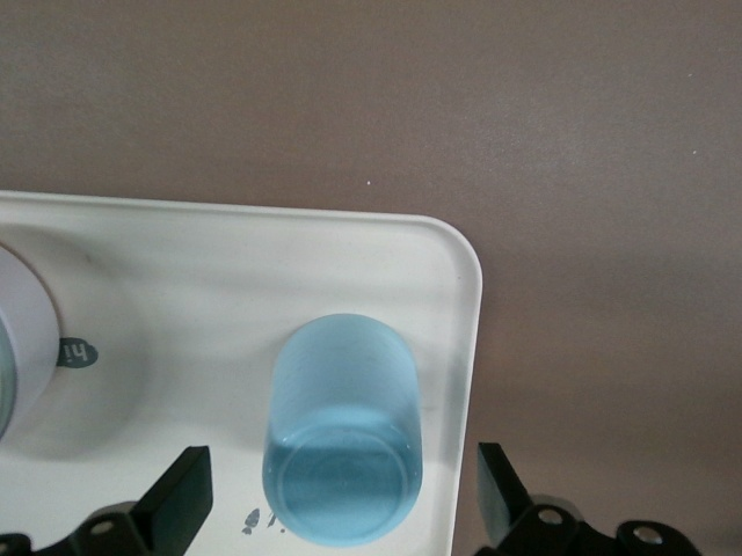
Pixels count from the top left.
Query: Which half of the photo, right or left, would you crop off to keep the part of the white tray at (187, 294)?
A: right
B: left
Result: A
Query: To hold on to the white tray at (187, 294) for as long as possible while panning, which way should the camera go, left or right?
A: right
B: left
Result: B
